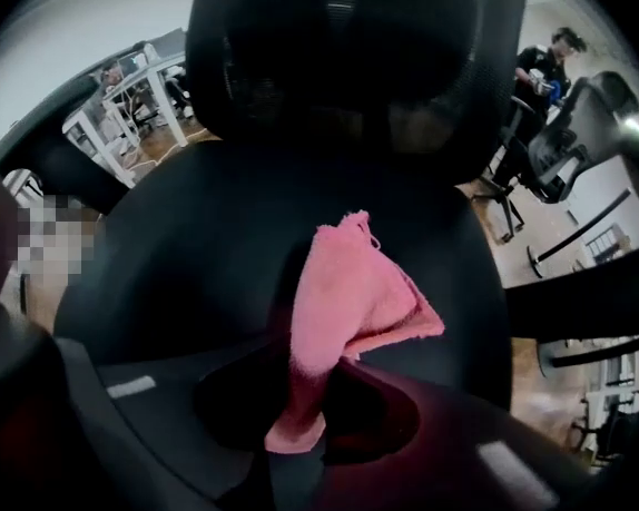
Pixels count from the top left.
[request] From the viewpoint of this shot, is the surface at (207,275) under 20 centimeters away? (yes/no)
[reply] yes
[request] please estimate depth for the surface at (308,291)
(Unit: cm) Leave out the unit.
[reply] 9.4
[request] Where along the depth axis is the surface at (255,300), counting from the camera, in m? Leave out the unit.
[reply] 0.100
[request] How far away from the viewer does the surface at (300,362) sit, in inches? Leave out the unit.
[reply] 3.3
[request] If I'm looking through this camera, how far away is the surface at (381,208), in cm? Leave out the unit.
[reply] 14.3
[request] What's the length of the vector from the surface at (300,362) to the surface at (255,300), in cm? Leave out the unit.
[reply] 4.6
